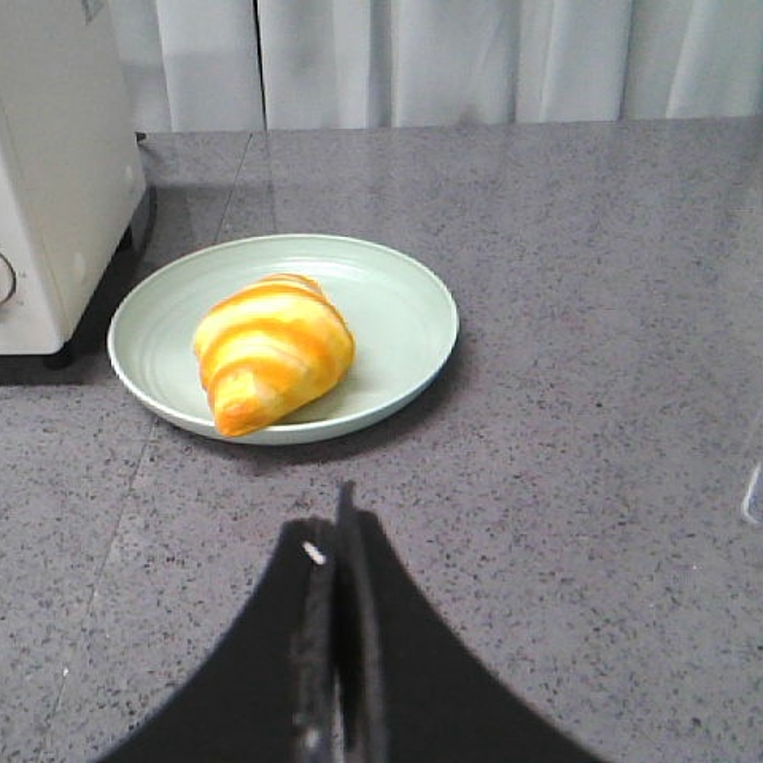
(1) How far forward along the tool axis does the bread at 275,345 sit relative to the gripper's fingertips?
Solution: 25.3 centimetres forward.
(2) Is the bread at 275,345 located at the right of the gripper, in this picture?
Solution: no
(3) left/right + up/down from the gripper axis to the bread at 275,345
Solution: 2.5 centimetres left / 5.2 centimetres down.
